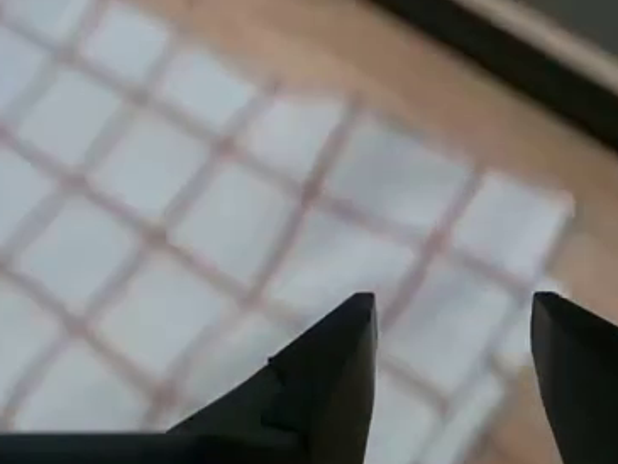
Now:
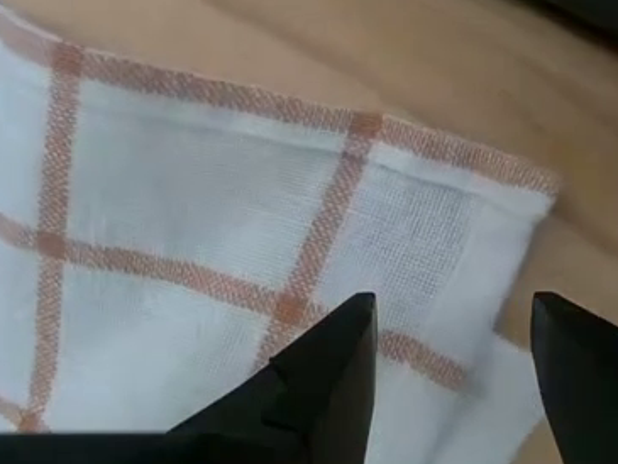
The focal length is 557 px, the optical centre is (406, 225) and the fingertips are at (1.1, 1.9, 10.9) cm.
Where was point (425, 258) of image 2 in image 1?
[509, 230]
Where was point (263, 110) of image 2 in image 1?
[437, 151]
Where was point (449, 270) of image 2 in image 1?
[520, 237]
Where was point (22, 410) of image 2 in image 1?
[247, 290]
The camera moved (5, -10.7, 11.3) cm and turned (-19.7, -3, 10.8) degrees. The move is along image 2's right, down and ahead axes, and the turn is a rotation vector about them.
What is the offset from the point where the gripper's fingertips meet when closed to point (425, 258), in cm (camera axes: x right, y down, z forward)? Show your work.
In image 1: (509, 230)
Lens distortion: small
Without the rotation = (509, 230) rotated by (19.7, 3, -10.8) degrees = (527, 7)
Disparity in y = 7 - 258 = -251 px
Pixels from centre = 7 - 225 = -218 px
Depth = (focal length * move down - pixels from centre * move ahead) / disparity = (557 * (-10.7) - (-218) * 11.3) / (-251) = (-5959.9 - (-2463.4)) / (-251) = -3496.5 / (-251) = 13.9 cm
Right of the camera = (x - centre x) * depth / focal length = (425 - 406) * 13.9 / 557 = 0.5 cm
Down from the camera = (y - centre y) * depth / focal length = (258 - 225) * 13.9 / 557 = 0.8 cm
Offset = (right, down, depth) - fingertips = (0.5, 0.8, 13.9) - (1.1, 1.9, 10.9) = (-0.6, -1.1, 3.0) cm
Between the fingers? no
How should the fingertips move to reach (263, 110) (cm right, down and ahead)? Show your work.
In image 1: (437, 151)
Lens distortion: small
Without the rotation = (437, 151) rotated by (19.7, 3, -10.8) degrees = (436, -70)
Disparity in y = -70 - 110 = -180 px
Pixels from centre = -70 - 225 = -295 px
Depth = (focal length * move down - pixels from centre * move ahead) / disparity = (557 * (-10.7) - (-295) * 11.3) / (-180) = (-5959.9 - (-3333.5)) / (-180) = -2626.4 / (-180) = 14.6 cm
Right of the camera = (x - centre x) * depth / focal length = (263 - 406) * 14.6 / 557 = -3.7 cm
Down from the camera = (y - centre y) * depth / focal length = (110 - 225) * 14.6 / 557 = -3.0 cm
Offset = (right, down, depth) - fingertips = (-3.7, -3.0, 14.6) - (1.1, 1.9, 10.9) = (-4.8, -4.9, 3.7) cm
Between the fingers? no
